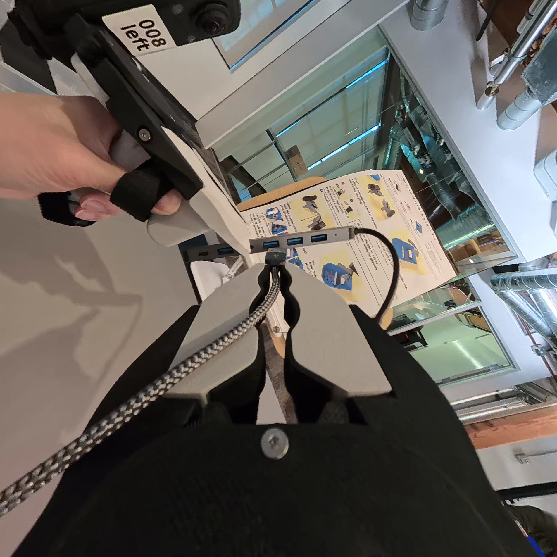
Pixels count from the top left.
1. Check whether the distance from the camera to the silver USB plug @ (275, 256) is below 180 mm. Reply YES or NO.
YES
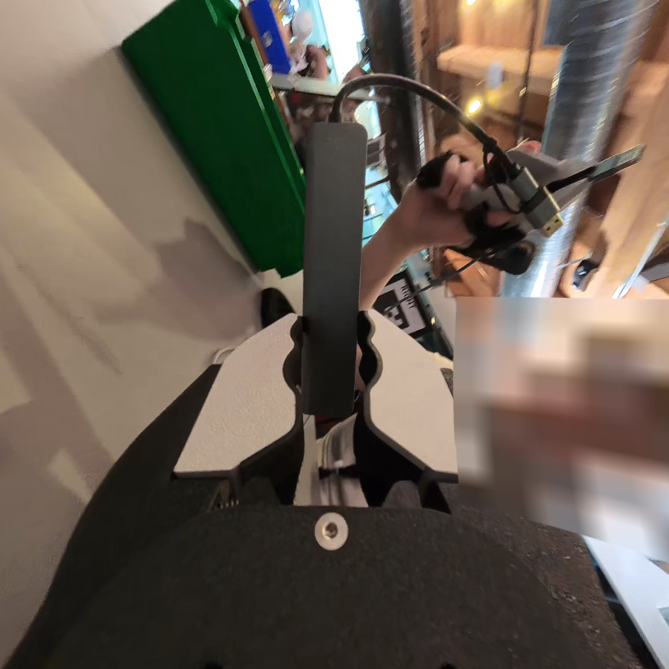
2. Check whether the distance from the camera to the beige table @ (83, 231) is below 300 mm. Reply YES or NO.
YES
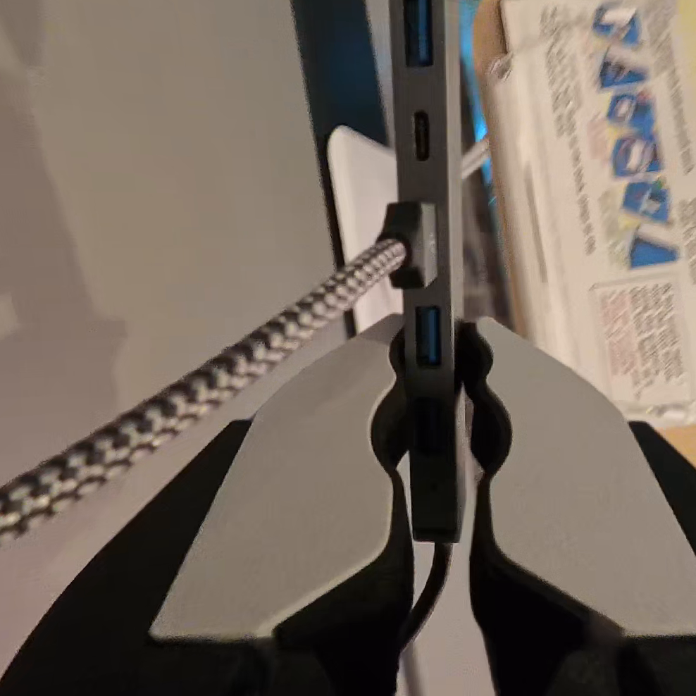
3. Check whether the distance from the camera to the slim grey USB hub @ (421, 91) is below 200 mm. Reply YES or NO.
YES
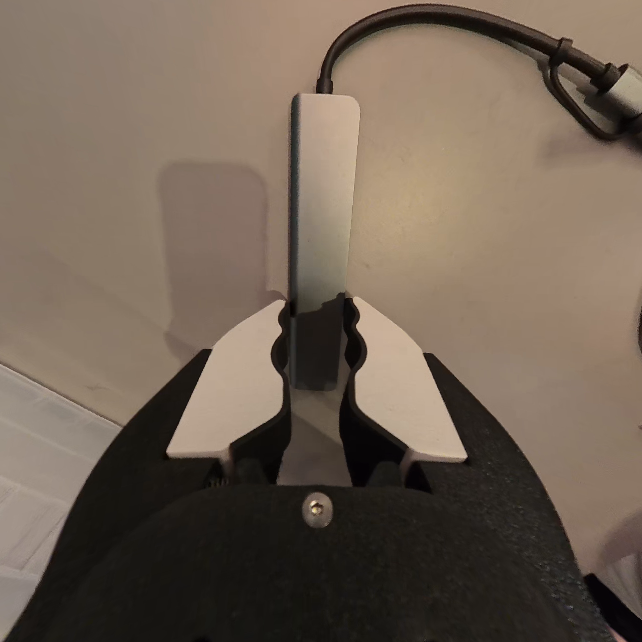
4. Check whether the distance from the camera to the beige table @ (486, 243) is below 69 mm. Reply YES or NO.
NO
